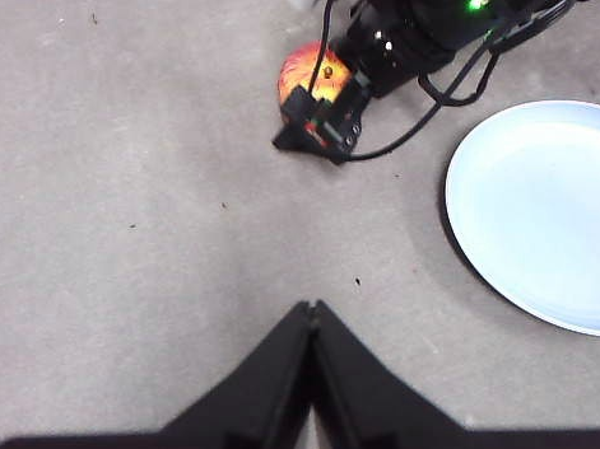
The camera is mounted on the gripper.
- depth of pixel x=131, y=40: 21.8 in
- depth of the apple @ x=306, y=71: 17.2 in
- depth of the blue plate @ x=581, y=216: 17.1 in
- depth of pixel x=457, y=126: 19.2 in
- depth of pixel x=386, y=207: 17.8 in
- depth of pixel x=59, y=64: 21.3 in
